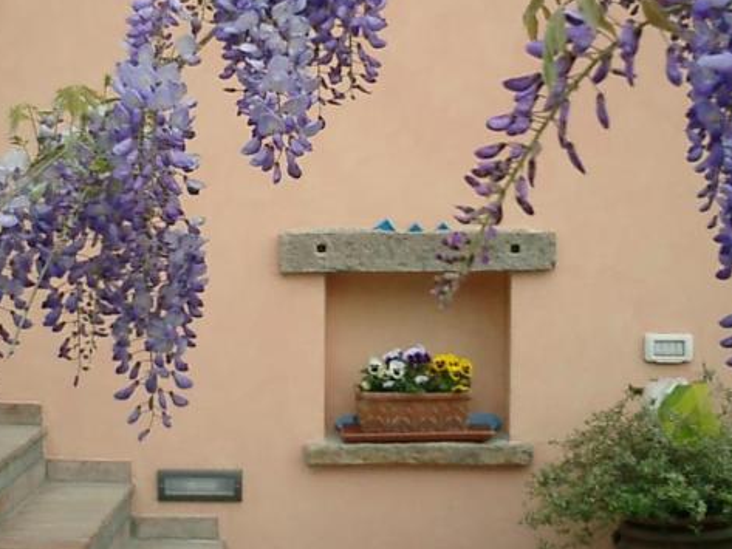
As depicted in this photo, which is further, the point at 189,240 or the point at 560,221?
the point at 560,221

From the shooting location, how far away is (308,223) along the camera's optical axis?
479 centimetres

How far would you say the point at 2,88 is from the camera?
4828 mm

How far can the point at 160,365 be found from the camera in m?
1.60

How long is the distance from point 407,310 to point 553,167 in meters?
0.69

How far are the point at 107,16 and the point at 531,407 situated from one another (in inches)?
72.0

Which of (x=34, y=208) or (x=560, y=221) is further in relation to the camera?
(x=560, y=221)

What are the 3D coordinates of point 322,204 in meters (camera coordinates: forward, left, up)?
(4.79, 0.14, 0.22)

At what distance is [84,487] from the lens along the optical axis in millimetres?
4686

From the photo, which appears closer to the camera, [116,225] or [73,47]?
[116,225]

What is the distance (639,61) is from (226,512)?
6.26ft

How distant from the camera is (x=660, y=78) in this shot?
187 inches

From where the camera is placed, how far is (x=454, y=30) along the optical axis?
15.7 feet

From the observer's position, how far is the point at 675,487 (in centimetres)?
423

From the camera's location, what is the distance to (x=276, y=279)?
4.78 meters

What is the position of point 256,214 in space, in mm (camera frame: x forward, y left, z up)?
(4784, 345, 190)

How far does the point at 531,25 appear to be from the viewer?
1.33 meters

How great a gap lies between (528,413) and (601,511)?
47 cm

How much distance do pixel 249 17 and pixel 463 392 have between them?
359 centimetres

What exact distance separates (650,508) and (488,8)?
1.63 metres

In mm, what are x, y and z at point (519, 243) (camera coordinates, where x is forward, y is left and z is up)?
(4771, -479, 97)
